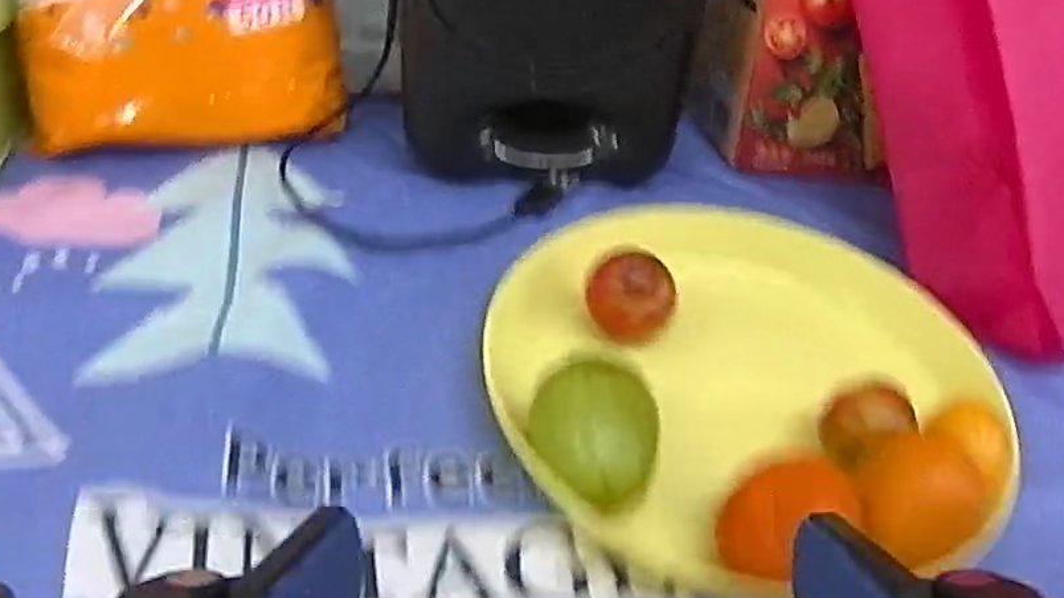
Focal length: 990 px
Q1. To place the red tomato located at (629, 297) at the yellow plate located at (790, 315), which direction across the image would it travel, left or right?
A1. right

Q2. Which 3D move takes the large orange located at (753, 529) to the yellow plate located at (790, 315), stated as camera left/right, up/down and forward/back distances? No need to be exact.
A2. right: 4 centimeters / up: 5 centimeters / forward: 12 centimeters

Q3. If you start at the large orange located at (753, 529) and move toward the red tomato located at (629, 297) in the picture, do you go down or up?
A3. up

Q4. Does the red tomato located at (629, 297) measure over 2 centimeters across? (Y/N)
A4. Y

